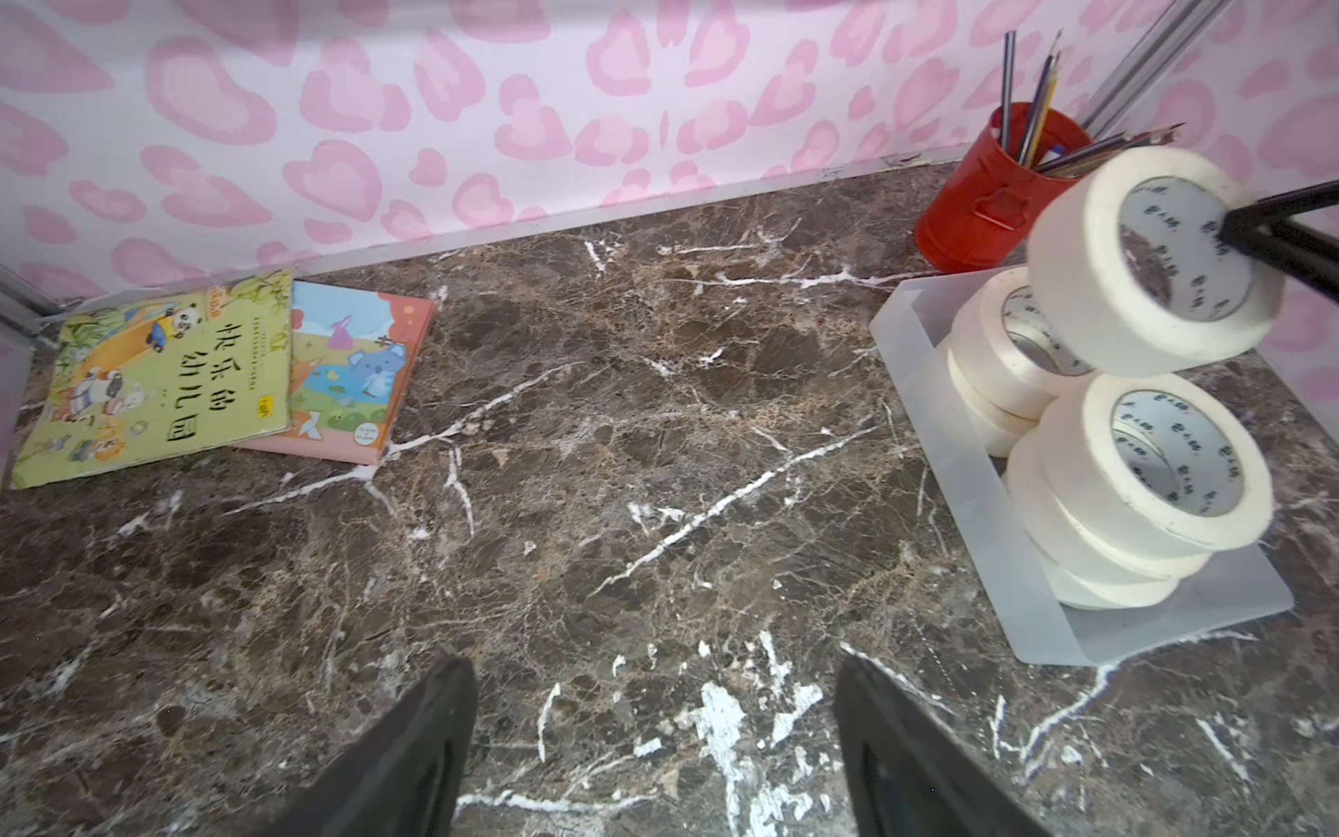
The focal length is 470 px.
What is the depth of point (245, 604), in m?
0.322
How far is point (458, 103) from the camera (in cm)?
39.0
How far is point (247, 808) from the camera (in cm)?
28.0
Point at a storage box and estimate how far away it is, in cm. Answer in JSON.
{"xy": [1039, 637], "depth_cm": 32.0}
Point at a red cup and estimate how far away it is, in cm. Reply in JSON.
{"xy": [978, 219], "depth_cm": 43.4}
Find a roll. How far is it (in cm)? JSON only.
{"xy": [1104, 239], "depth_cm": 24.8}
